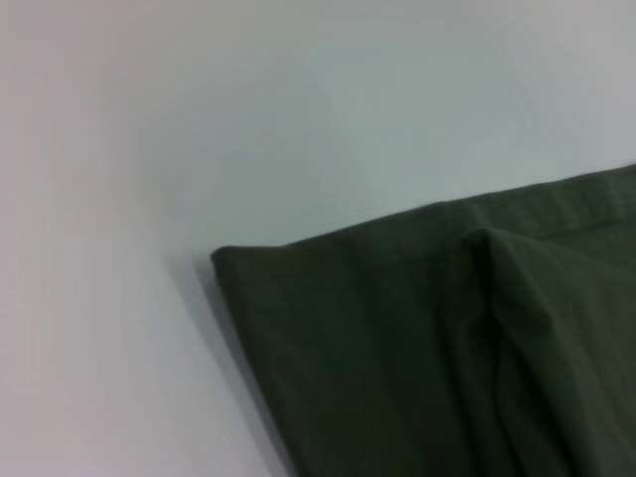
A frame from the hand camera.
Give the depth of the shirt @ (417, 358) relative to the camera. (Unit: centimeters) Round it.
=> 23
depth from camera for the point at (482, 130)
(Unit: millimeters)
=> 339
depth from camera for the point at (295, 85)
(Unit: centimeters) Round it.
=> 30
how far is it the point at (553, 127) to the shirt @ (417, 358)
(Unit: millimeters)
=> 208
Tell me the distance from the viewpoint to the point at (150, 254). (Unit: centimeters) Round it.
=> 21
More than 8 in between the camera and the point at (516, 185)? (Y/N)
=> Y.
